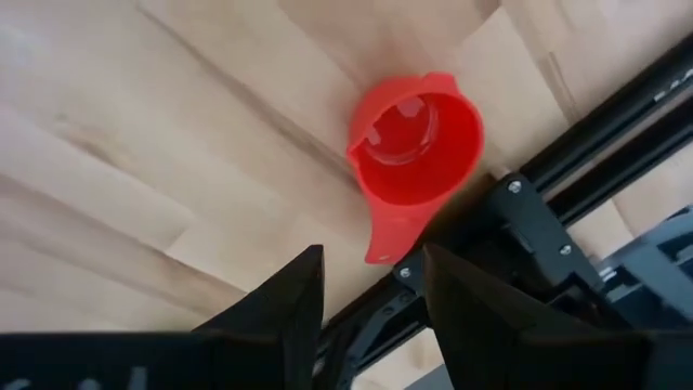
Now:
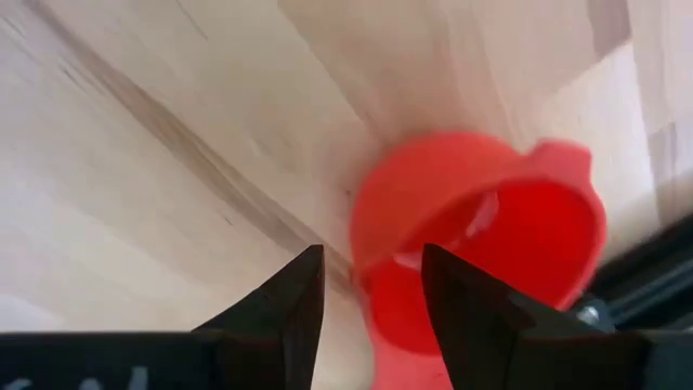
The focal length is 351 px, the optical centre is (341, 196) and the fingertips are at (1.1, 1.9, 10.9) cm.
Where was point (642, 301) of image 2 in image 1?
[559, 175]
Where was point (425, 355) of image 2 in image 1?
[406, 205]
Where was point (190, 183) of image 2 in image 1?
[260, 124]
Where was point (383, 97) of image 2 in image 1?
[354, 59]
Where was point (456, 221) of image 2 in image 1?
[412, 131]
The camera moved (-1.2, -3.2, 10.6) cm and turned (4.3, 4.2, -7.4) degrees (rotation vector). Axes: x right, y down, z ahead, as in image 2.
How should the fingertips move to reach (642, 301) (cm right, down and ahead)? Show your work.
Match in image 1: (559, 175)
Lens distortion: small
With the camera's turn undone = (559, 175) rotated by (-4.3, -4.2, 7.4) degrees = (524, 227)
Disparity in x = 524 - 642 = -118 px
Pixels from centre = 524 - 341 = 183 px
Depth = (focal length × move right - pixels from centre × move ahead) / disparity = (351 × (-1.2) - 183 × 10.6) / (-118) = (-421.2 - 1939.8) / (-118) = -2361 / (-118) = 20.0 cm
Right of the camera ≈ 17.4 cm
Down from the camera ≈ 6.1 cm
Offset = (right, down, depth) - fingertips = (17.4, 6.1, 20.0) - (1.1, 1.9, 10.9) = (16.3, 4.2, 9.1) cm
If I closed now, would that point be between the fingertips? no
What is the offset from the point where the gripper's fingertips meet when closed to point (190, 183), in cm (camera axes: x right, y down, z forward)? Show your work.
Match in image 1: (260, 124)
Lens distortion: small
With the camera's turn undone = (260, 124) rotated by (-4.3, -4.2, 7.4) degrees = (242, 138)
Disparity in x = 242 - 190 = 52 px
Pixels from centre = 242 - 341 = -99 px
Depth = (focal length × move right - pixels from centre × move ahead) / disparity = (351 × (-1.2) - (-99) × 10.6) / 52 = (-421.2 - (-1049.4)) / 52 = 628.2 / 52 = 12.1 cm
Right of the camera = (x - centre x) × depth / focal length = (190 - 341) × 12.1 / 351 = -5.2 cm
Down from the camera = (y - centre y) × depth / focal length = (183 - 196) × 12.1 / 351 = -0.4 cm
Offset = (right, down, depth) - fingertips = (-5.2, -0.4, 12.1) - (1.1, 1.9, 10.9) = (-6.3, -2.3, 1.2) cm
If I closed now, would that point be between the fingertips? no
